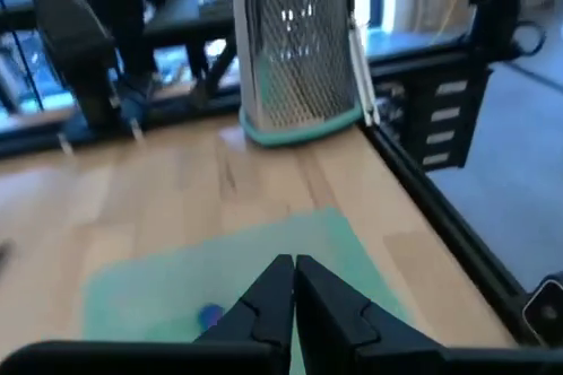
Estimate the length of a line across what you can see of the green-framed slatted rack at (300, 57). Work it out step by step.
True span ≈ 15.1 cm
Edge pixels: (241, 74), (361, 66)
Apparent span = sqrt((361 - 241)^2 + (74 - 66)^2) = 120 px
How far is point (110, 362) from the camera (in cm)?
3.5
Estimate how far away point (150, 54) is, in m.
0.777
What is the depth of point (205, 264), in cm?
28.8
